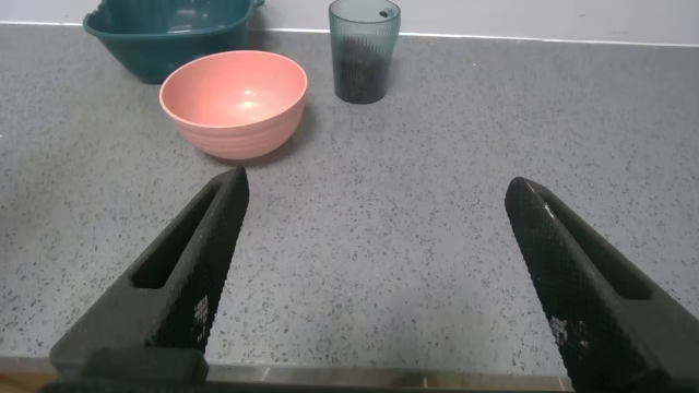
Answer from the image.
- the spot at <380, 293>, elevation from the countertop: 0.0 cm.
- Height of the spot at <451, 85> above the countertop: 0.0 cm.
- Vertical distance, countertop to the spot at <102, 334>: 19.2 cm.
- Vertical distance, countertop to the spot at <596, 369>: 18.0 cm.
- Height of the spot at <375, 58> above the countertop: 6.3 cm.
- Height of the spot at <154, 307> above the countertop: 19.1 cm.
